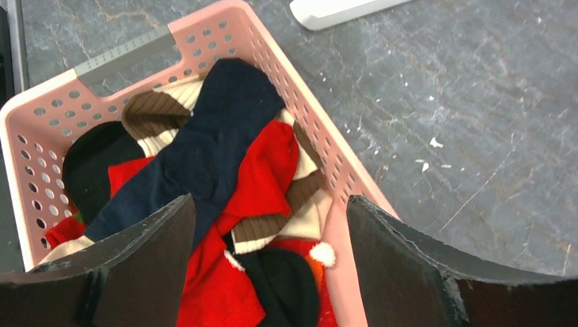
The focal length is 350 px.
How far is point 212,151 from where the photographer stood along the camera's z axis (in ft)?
0.958

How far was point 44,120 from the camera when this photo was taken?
10.57 inches

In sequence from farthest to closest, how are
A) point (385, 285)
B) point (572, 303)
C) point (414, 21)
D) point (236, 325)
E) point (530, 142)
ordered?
point (414, 21) > point (530, 142) > point (236, 325) > point (385, 285) > point (572, 303)

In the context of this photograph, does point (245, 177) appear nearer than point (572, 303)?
No

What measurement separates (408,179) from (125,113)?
0.243m

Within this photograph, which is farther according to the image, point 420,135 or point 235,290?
point 420,135

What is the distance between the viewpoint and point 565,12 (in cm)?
35.3

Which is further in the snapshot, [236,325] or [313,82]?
[313,82]

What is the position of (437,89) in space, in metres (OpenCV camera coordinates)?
(0.139, -0.069, 0.328)

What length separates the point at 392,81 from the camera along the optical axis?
1.097ft

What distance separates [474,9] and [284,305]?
34.5 centimetres

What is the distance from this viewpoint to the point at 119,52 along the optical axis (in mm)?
261

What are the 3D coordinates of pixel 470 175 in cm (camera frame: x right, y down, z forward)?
(15.2, 1.0, 29.4)

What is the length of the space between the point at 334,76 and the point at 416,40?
0.093m

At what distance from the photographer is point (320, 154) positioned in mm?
261

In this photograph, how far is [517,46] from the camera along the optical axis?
0.341 m

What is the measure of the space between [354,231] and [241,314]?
137 millimetres

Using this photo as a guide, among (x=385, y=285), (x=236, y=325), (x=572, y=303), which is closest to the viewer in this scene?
(x=572, y=303)

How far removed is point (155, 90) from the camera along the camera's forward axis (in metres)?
0.292

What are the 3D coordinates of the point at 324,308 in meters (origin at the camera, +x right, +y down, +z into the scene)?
(0.025, 0.105, 0.250)

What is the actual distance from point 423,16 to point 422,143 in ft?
0.484

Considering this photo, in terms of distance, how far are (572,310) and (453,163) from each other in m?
0.278

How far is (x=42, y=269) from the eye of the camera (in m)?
0.070
